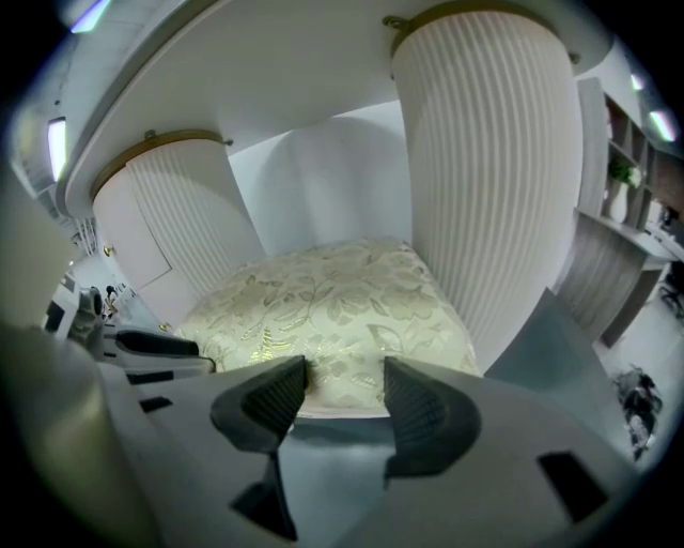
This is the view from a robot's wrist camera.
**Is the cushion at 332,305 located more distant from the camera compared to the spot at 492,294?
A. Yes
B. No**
B.

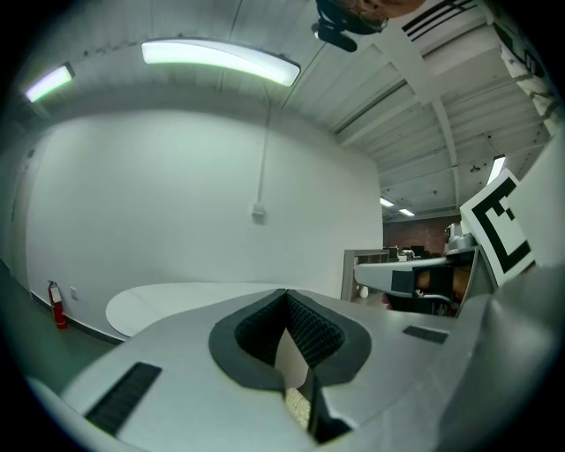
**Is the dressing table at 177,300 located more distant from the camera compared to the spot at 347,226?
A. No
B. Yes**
A.

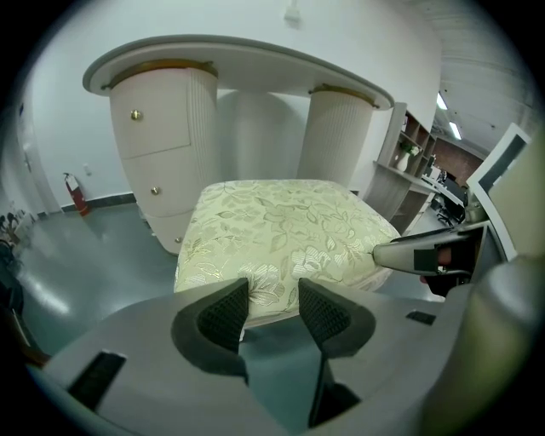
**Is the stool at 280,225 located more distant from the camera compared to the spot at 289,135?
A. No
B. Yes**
A.

